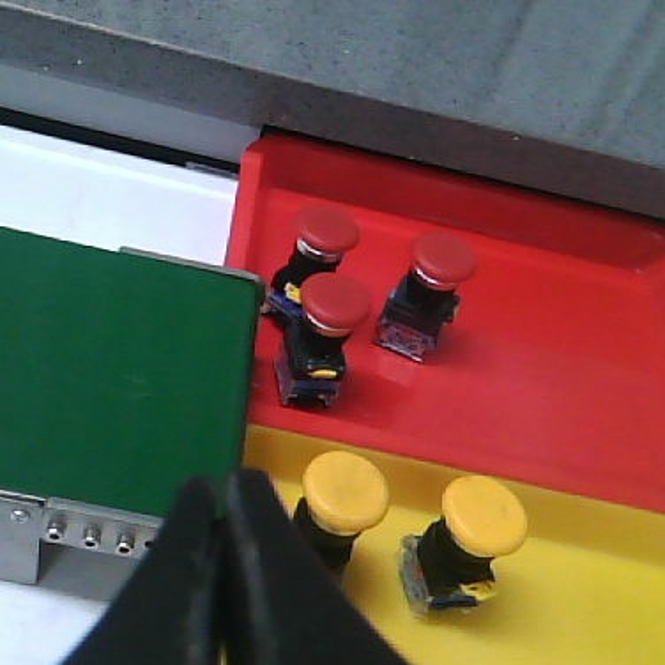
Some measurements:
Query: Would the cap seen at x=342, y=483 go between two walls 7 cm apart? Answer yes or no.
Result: yes
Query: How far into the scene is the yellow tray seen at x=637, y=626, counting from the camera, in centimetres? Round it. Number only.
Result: 44
